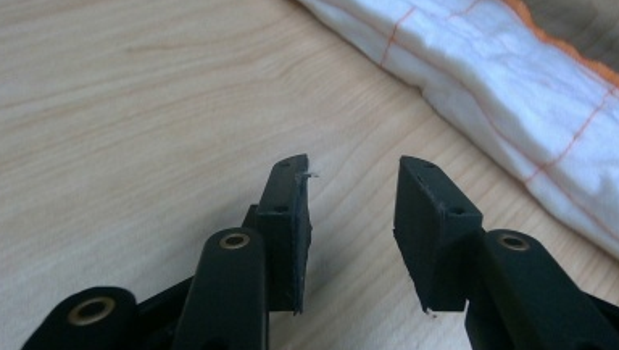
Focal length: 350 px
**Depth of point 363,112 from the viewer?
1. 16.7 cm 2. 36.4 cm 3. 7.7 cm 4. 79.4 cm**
1. 16.7 cm

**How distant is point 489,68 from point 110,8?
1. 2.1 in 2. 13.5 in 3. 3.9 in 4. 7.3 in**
4. 7.3 in

